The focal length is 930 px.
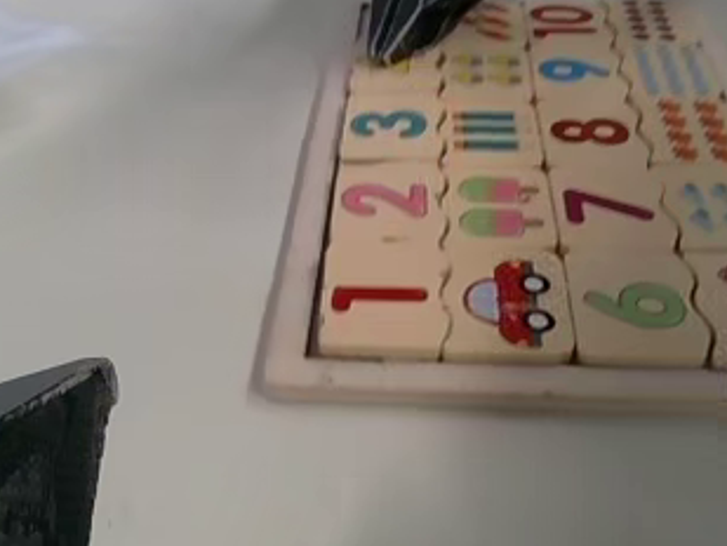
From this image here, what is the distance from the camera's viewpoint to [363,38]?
1.016 feet

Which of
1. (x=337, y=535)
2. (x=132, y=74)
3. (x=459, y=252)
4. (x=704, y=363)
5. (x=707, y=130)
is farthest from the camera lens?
(x=132, y=74)

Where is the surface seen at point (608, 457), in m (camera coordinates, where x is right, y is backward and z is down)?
(0.047, -0.179, 0.036)

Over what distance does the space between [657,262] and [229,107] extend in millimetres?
137

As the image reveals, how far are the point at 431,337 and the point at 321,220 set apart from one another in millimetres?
51

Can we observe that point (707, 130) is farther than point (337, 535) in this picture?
Yes

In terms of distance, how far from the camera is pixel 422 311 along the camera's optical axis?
205mm

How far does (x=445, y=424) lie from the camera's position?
187 millimetres

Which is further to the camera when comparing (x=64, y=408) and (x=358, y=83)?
(x=358, y=83)

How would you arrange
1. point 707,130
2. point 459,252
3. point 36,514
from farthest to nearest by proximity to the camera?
1. point 707,130
2. point 459,252
3. point 36,514

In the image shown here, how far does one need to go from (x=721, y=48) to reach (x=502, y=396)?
17.8 centimetres

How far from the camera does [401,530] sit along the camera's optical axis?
0.167 meters

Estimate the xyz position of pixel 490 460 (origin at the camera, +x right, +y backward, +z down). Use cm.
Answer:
(2.4, -18.0, 3.6)

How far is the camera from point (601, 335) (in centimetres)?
19.9

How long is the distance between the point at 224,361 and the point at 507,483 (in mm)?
65

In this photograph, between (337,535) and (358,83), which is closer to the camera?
(337,535)

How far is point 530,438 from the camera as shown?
183 mm

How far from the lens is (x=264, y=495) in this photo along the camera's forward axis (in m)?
0.172

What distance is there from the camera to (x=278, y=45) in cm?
31.6

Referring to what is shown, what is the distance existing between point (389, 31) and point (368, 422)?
5.87 inches

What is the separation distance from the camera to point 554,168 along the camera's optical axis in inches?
9.78

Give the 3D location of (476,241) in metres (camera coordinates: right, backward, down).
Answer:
(0.027, -0.225, -0.008)
